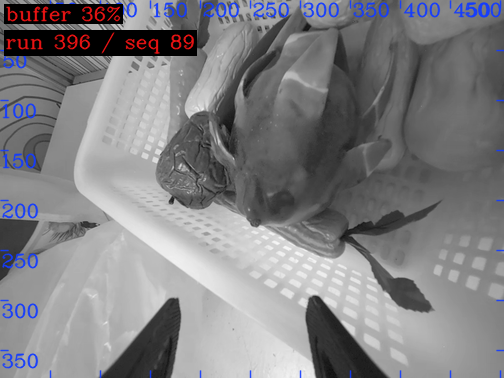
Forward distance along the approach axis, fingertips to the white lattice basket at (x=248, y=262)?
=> 5 cm
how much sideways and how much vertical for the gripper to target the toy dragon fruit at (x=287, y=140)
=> right 3 cm; up 6 cm
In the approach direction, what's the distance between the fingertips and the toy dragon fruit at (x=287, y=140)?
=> 6 cm
